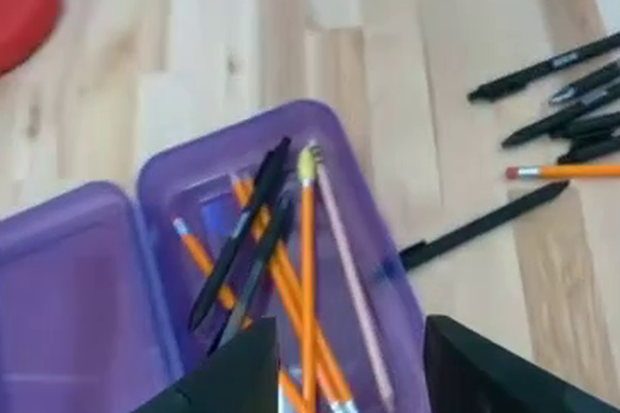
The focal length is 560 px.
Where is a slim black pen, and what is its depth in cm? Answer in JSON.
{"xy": [270, 173], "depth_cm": 37.0}
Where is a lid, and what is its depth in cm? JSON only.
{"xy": [65, 359], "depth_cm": 35.6}
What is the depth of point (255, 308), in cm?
35.5
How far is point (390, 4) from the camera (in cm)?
43.3
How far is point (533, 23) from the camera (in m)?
0.415
